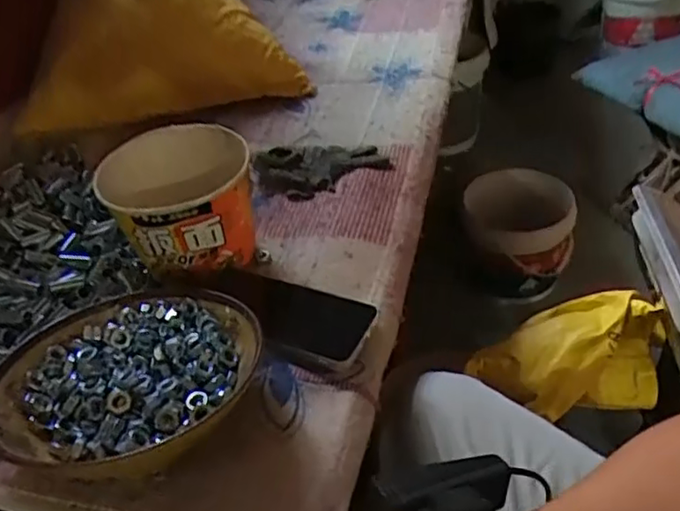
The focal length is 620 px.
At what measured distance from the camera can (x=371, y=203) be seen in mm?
691

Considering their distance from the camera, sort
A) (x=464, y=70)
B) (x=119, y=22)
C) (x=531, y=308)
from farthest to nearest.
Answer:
(x=464, y=70) → (x=531, y=308) → (x=119, y=22)

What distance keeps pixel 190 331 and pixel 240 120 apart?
0.446 meters

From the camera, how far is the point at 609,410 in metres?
0.802

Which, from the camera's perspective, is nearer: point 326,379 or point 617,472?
point 617,472

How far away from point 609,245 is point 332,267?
0.890 metres

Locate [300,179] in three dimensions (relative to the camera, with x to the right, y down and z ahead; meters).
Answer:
(-0.046, -0.089, 0.723)

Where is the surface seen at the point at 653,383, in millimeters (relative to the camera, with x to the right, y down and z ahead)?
(389, 159, 768)

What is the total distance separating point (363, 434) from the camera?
461mm

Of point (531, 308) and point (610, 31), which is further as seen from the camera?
point (610, 31)

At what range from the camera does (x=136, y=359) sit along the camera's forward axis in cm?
47.0

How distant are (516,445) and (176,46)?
655 millimetres

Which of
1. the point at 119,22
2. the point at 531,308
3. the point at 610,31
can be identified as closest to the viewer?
the point at 119,22

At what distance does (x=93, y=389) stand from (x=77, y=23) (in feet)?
1.856

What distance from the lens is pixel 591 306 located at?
780 millimetres

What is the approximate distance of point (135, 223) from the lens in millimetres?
540

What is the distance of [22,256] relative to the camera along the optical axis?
619mm

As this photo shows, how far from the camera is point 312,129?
2.759 ft

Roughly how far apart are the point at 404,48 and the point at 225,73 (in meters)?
0.323

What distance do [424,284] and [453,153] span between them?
551mm

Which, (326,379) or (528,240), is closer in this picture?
(326,379)

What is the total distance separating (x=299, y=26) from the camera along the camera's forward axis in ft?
3.806

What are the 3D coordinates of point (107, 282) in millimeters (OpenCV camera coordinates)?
(-225, 26, 599)
